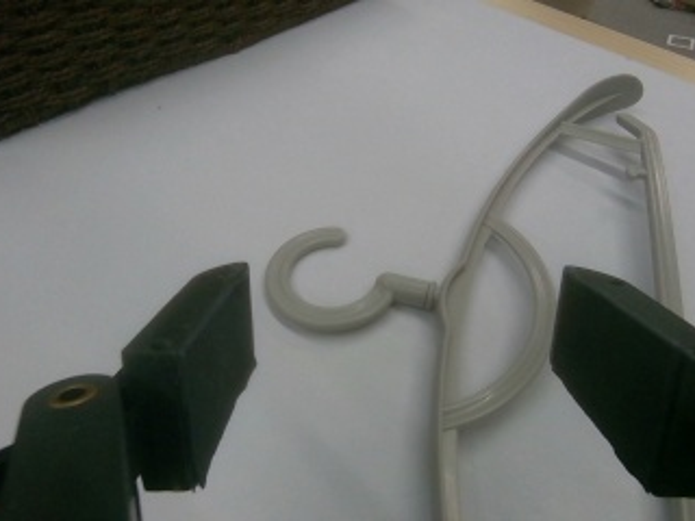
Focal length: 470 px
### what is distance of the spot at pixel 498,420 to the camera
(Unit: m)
It's 0.19m away.

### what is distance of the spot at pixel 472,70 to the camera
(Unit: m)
It's 0.37m away.

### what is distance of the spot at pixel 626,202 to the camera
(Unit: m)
It's 0.27m away.

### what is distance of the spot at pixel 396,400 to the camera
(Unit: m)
It's 0.19m away.

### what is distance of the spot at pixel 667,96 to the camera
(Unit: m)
It's 0.35m away.

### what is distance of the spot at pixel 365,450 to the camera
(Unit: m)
It's 0.18m away.

